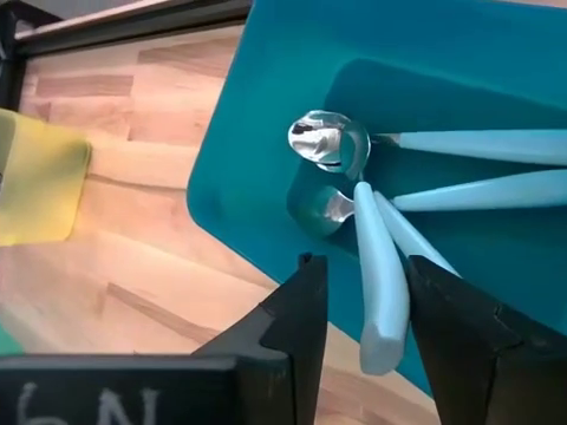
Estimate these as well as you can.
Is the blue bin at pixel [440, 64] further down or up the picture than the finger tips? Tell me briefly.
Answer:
In the picture, the blue bin at pixel [440, 64] appears further up.
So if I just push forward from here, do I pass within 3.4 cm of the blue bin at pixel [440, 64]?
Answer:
no
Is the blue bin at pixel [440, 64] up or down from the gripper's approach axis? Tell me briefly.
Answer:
Move the gripper up.
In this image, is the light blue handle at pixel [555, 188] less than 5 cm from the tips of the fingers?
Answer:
no
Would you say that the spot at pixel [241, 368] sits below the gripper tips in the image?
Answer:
Yes.
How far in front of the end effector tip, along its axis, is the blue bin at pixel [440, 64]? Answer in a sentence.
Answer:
The blue bin at pixel [440, 64] lies ahead of the gripper tips, along the gripper axis, by 10.5 cm.
